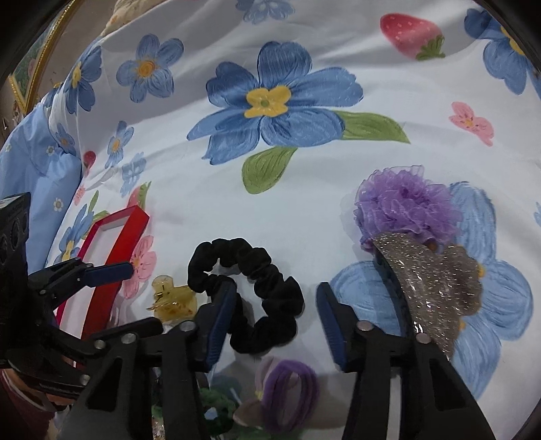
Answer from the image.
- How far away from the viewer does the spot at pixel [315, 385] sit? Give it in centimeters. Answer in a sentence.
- That's 9.2 cm.
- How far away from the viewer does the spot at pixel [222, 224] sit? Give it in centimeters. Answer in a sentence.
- That's 18.9 cm.
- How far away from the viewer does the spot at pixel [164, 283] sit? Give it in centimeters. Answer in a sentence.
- That's 14.6 cm.
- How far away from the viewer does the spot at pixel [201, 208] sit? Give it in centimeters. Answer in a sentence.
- That's 21.1 cm.
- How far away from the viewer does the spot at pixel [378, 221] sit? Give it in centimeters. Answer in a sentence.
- That's 12.3 cm.
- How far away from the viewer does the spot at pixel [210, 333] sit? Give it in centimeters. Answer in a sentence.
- That's 7.5 cm.
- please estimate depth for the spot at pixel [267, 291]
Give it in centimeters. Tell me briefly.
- Roughly 12.5 cm from the viewpoint.
